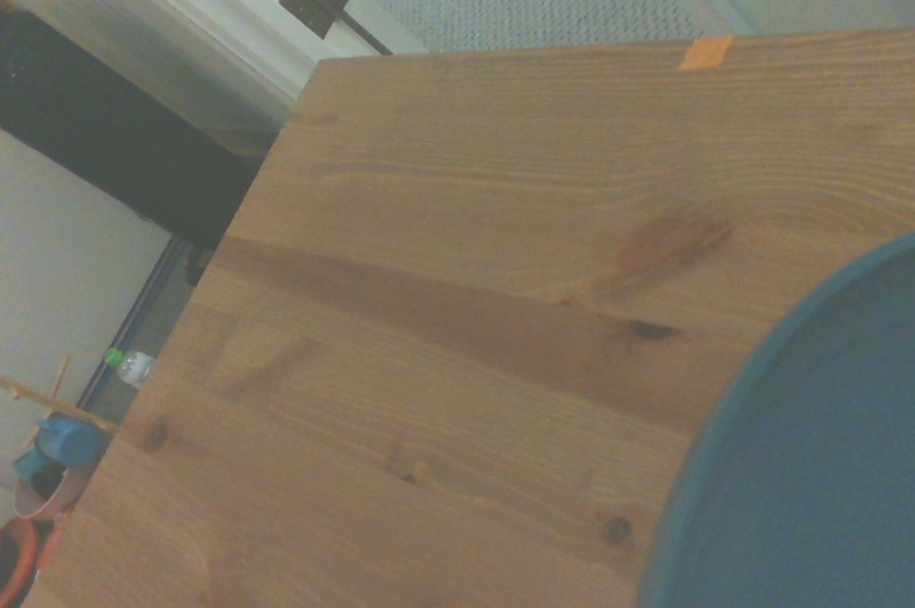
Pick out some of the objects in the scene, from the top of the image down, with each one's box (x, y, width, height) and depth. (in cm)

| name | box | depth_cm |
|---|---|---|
| clear plastic bottle | [104, 348, 52, 41] | 197.1 |
| pink bowl | [15, 463, 80, 58] | 210.5 |

